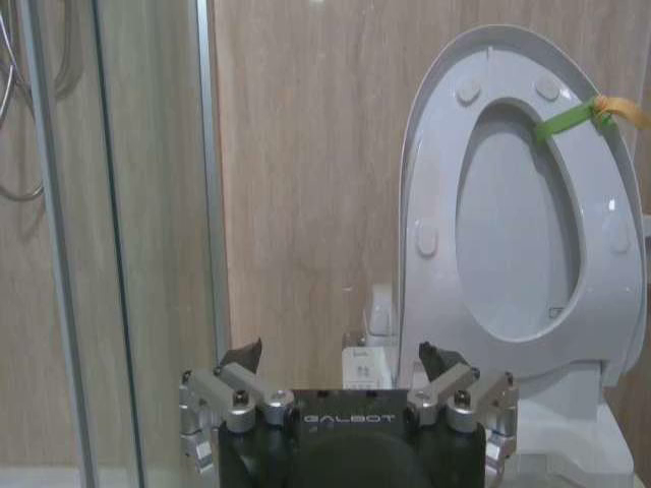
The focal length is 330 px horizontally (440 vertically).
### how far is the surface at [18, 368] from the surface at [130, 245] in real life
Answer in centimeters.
around 75.0 cm

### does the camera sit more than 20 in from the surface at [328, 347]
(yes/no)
yes

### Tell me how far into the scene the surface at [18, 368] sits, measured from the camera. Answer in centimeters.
around 94.8 cm

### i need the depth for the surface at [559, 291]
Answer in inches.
around 23.1 in

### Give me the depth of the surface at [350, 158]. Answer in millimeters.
around 874 mm

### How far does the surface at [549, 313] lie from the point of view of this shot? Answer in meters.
around 0.593 m

